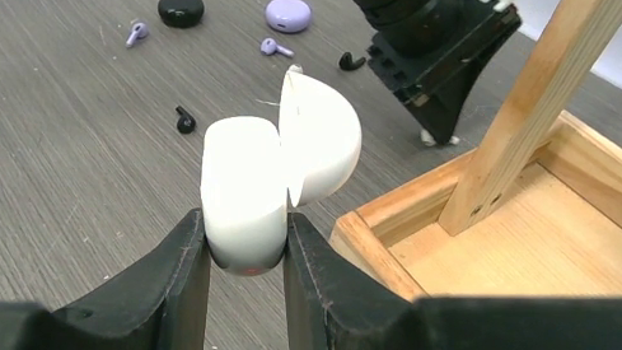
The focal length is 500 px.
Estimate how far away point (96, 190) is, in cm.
37.4
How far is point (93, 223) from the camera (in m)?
0.355
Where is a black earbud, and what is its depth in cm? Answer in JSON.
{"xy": [186, 124], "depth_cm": 41.8}
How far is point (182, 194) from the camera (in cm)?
37.8
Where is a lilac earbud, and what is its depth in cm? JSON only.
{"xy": [270, 47], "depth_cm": 49.9}
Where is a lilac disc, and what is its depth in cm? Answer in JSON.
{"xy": [288, 15], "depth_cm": 52.2}
